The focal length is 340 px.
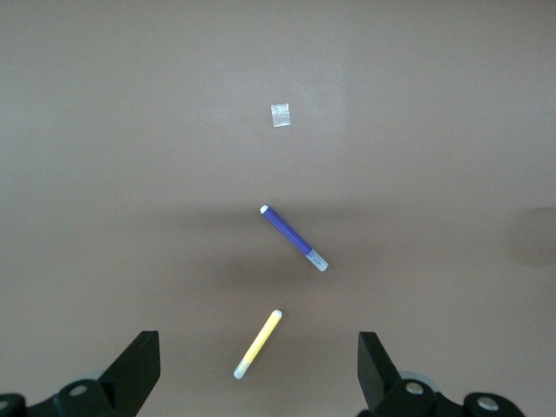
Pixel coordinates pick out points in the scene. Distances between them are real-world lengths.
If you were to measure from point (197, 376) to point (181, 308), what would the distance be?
4.77 inches

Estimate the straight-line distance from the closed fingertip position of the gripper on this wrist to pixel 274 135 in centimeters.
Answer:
35.6

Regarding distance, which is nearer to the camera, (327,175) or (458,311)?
(327,175)

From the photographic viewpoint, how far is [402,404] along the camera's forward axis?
9.7 centimetres

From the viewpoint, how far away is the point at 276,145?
18.86 inches

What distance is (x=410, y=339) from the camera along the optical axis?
1.758 ft

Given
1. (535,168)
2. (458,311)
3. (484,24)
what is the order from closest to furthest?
(484,24) → (535,168) → (458,311)

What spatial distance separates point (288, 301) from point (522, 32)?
50.0 centimetres

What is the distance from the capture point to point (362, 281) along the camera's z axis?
0.518m

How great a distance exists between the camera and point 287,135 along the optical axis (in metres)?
0.477

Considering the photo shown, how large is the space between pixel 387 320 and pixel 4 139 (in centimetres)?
62.5

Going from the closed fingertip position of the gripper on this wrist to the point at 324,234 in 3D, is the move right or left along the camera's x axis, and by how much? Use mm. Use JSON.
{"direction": "right", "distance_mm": 76}

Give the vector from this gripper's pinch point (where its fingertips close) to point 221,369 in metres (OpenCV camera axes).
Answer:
(-0.086, 0.193, 0.380)

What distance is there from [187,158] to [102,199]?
14.0 centimetres

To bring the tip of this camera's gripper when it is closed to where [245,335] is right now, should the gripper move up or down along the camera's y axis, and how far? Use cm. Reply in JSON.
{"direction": "down", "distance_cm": 13.4}

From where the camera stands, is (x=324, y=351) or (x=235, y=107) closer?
(x=235, y=107)

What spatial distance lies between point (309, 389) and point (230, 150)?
1.327ft

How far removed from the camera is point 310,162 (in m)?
0.484

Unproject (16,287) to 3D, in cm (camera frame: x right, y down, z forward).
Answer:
(-40.9, 11.7, 51.6)

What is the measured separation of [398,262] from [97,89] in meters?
0.501

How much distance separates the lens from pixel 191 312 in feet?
1.724

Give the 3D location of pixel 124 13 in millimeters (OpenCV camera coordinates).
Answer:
(-208, -265, 444)

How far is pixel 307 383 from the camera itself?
1.803 ft

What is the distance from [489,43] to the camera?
0.455 meters

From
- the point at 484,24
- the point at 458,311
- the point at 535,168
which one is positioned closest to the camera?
the point at 484,24

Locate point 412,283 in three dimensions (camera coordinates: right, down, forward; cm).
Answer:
(20.3, 11.0, 51.8)

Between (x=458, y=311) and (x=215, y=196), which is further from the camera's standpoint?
(x=458, y=311)
